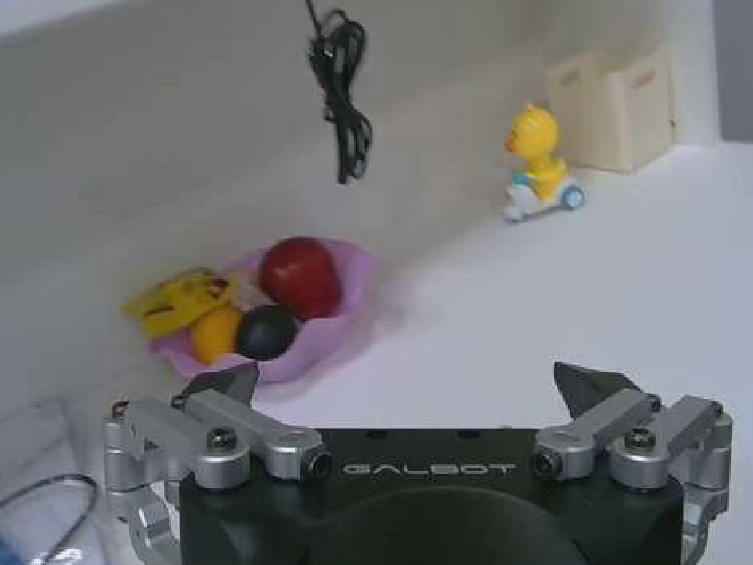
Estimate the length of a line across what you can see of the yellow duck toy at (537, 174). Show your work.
Physical size ≈ 11.4 cm
Opposite edges: (524, 108), (545, 210)
Apparent size = √((545 − 524)² + (210 − 108)²) = 104 px
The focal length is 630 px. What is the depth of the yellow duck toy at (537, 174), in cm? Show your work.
Depth = focal length × physical size / apparent size = 630 × 11.4 / 104 = 69.1 cm
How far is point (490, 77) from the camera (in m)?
0.836
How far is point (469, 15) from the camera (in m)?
0.796
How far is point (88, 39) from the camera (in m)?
0.566
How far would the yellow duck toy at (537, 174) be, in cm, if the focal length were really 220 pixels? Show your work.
Depth = focal length × physical size / apparent size = 220 × 11.4 / 104 = 24.1 cm
